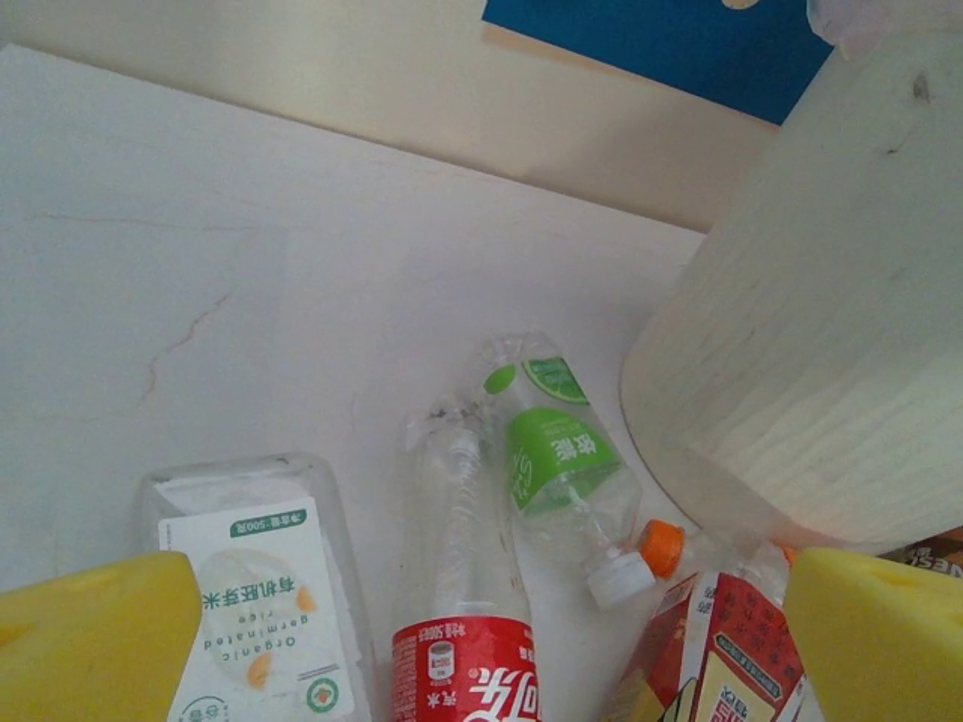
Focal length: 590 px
To drag the green-labelled bottle at pixel (557,453) away from the white-labelled bottle at pixel (258,603), should I pull it leftward in the picture?

No

Going from the top of the image toward the bottom, which do you get to later: the green-labelled bottle at pixel (557,453) or the white-labelled bottle at pixel (258,603)?

The white-labelled bottle

To shift a zoomed-in viewing window from the green-labelled bottle at pixel (557,453) over to the white-labelled bottle at pixel (258,603), would the window move left or right?

Left

Which has less clearance from the photo's top edge, the white-labelled bottle at pixel (258,603) or the green-labelled bottle at pixel (557,453)?

The green-labelled bottle

